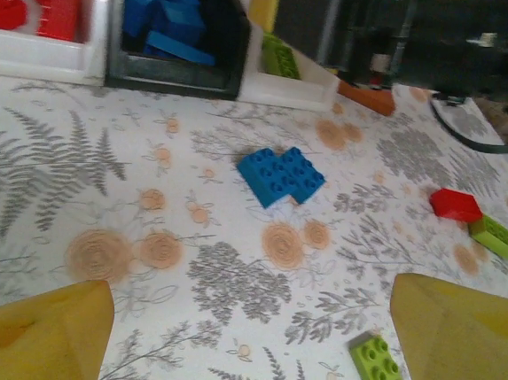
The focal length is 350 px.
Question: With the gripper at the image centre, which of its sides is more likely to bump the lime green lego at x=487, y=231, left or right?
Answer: right

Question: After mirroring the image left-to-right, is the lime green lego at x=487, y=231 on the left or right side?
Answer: left

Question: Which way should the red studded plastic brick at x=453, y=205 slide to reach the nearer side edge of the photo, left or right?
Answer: right

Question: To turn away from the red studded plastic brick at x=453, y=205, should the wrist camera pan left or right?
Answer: left

